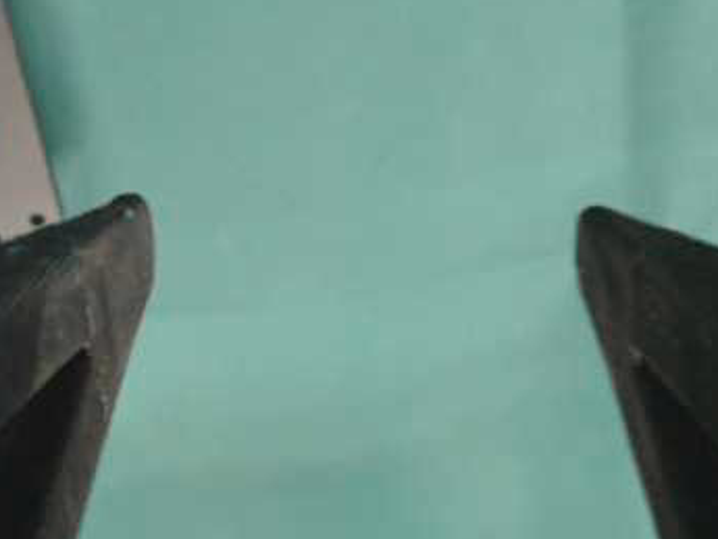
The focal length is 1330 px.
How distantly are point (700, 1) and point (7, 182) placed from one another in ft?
0.742

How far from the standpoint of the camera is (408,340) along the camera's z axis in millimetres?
484

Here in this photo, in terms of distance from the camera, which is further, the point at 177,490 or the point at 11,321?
the point at 177,490

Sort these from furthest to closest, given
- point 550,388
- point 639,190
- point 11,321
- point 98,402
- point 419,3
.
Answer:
point 550,388, point 639,190, point 419,3, point 98,402, point 11,321

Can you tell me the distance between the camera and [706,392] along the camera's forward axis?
124mm

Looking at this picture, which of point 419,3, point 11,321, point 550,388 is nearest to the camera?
point 11,321

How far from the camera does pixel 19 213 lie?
41.6 cm

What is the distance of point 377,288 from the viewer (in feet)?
1.543

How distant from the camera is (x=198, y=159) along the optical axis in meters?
0.437

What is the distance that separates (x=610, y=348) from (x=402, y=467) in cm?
36.6

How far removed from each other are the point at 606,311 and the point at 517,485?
380mm

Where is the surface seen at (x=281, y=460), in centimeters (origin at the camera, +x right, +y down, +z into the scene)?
(-2.8, 7.1, 50.8)

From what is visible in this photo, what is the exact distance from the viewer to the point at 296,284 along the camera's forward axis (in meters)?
0.466

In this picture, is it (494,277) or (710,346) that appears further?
(494,277)

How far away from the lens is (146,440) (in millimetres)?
496

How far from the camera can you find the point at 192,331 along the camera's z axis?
1.549 ft

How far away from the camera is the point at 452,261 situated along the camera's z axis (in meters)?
0.468

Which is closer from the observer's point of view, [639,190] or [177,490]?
[639,190]

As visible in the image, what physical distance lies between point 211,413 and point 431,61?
156 mm

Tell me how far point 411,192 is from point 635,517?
0.179 meters

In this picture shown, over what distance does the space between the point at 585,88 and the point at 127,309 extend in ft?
0.999

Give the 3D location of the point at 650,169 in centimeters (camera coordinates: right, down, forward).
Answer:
(10.0, -3.5, 45.7)

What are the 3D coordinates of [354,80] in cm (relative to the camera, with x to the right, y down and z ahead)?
(-0.1, -6.1, 42.8)
